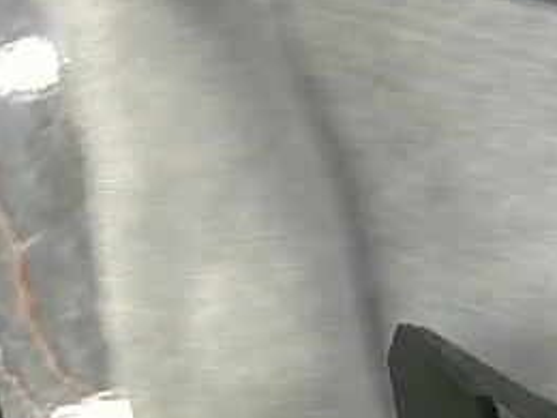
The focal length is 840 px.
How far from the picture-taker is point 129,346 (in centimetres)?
19.0

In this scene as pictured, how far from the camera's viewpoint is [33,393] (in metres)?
0.227

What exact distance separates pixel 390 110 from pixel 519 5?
0.037 meters

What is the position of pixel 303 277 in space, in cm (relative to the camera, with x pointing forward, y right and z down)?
(18.5, 0.5, 1.5)

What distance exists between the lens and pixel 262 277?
7.22 inches

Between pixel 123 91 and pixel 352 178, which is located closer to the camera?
pixel 123 91

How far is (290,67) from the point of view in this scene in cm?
20.4

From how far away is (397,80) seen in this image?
20.3 centimetres

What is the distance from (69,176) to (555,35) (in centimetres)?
12.4

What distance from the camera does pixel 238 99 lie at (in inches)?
7.23

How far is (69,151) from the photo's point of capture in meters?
0.220

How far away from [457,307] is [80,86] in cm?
10.2

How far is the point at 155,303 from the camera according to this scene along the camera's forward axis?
0.186m

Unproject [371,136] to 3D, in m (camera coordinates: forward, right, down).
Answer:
(0.205, 0.022, -0.017)

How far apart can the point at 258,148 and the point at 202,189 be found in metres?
0.015

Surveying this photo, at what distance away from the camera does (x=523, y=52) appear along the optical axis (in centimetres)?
19.8

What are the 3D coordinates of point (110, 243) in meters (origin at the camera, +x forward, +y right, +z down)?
(0.187, -0.038, 0.008)

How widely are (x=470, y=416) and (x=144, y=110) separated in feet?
0.328

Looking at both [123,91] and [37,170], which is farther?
[37,170]

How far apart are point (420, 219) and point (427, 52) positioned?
39 millimetres
